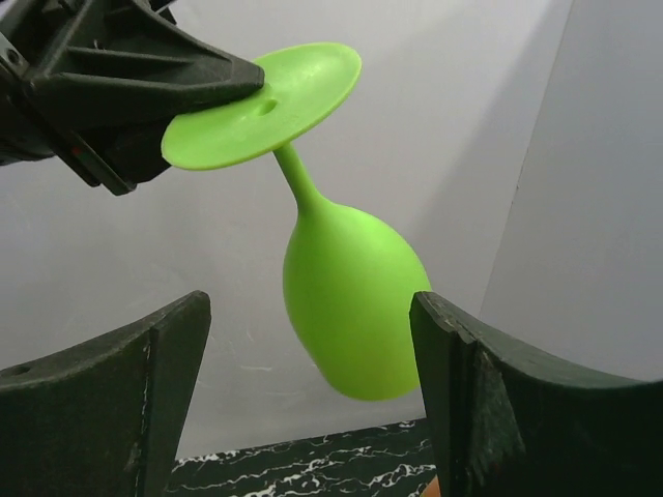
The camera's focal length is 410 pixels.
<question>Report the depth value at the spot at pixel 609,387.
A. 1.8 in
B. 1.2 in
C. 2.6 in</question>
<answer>A</answer>
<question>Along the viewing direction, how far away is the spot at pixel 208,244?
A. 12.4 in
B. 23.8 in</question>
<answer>B</answer>
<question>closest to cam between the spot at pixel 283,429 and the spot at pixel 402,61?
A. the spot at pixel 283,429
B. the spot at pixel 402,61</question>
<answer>B</answer>
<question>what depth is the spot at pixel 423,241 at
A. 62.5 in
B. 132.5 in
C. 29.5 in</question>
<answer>C</answer>
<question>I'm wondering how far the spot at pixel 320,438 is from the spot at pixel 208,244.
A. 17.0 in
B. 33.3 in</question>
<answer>A</answer>
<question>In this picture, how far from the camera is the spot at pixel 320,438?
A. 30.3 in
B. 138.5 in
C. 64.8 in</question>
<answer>A</answer>
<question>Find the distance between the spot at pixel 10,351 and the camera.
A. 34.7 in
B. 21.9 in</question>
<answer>B</answer>
